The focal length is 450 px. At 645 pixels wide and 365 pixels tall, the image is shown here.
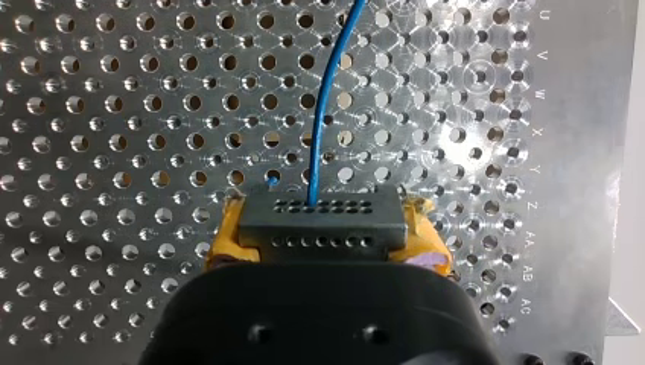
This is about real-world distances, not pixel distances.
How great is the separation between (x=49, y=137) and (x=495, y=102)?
0.778ft

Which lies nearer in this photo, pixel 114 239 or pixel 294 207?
pixel 294 207

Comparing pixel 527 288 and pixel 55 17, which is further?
pixel 527 288

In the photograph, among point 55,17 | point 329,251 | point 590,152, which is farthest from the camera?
point 590,152

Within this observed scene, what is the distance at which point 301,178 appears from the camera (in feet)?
0.815

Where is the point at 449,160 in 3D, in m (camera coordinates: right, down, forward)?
(0.070, -0.015, 0.249)

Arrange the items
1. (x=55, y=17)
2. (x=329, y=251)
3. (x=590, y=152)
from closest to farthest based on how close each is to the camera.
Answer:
(x=329, y=251)
(x=55, y=17)
(x=590, y=152)

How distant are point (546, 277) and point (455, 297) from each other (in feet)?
0.690

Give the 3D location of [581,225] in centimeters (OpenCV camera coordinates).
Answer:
(14.7, 2.1, 25.8)

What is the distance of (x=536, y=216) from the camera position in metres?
0.256

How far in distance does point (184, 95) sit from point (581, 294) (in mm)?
250

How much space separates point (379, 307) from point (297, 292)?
1.5cm

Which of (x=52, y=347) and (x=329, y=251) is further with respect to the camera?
(x=52, y=347)

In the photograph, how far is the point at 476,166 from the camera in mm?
250

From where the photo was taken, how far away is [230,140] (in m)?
0.247

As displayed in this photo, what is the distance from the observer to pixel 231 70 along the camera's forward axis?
9.32 inches

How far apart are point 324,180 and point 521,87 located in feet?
0.379

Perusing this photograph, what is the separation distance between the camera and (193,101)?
0.792 ft

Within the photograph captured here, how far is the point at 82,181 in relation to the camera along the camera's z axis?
24.6cm

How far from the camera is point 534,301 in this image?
0.872 feet

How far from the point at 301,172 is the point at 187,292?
0.551 ft

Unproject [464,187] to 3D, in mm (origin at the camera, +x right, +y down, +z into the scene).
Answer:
(79, 0, 252)

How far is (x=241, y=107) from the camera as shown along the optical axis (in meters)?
0.240
